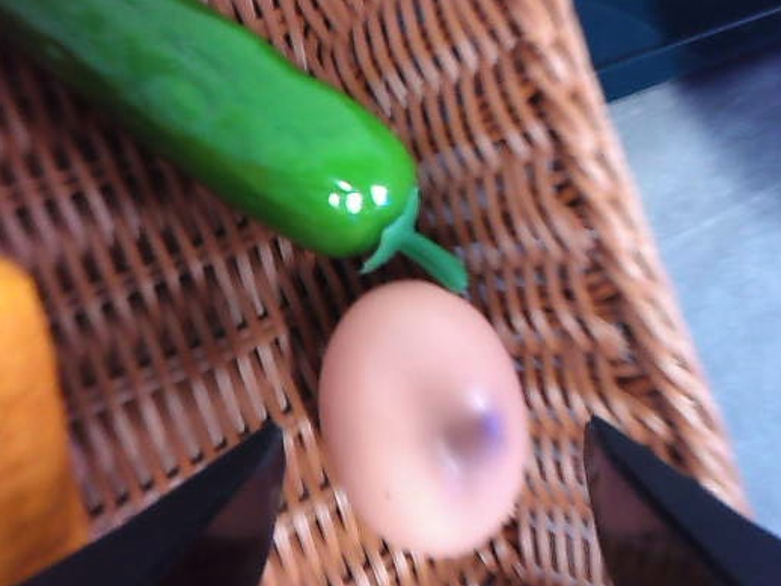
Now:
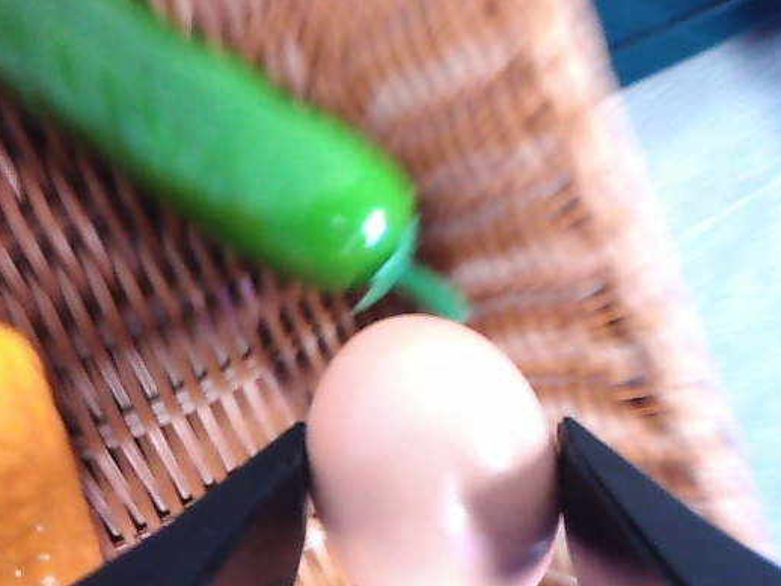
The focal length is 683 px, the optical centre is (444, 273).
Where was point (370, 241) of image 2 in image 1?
[377, 203]
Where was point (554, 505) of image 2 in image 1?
moved
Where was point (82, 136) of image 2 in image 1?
[100, 93]
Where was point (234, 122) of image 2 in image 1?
[251, 85]
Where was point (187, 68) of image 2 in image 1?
[209, 33]
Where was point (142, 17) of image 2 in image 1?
out of view
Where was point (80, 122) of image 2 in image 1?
[101, 78]
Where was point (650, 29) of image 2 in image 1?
[627, 55]
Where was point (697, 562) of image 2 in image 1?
on the gripper
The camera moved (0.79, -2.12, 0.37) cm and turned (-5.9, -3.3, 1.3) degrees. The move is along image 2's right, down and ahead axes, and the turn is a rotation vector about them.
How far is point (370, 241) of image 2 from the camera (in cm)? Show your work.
Match in image 1: (377, 203)
Lens distortion: small
With the camera's turn undone = (377, 203) rotated by (5.9, 3.3, -1.3) degrees = (413, 132)
Disparity in y = 132 − 241 = -109 px
Pixels from centre = 132 − 273 = -141 px
Depth = (focal length × move down − pixels from centre × move ahead) / disparity = (683 × (-2.12) − (-141) × 0.37) / (-109) = (-1447.96 − (-52.17)) / (-109) = -1395.79 / (-109) = 12.8 cm
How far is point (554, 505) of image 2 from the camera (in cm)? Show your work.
Match in image 1: it moved, so can't triangulate
Estimated depth ≈ 11.4 cm
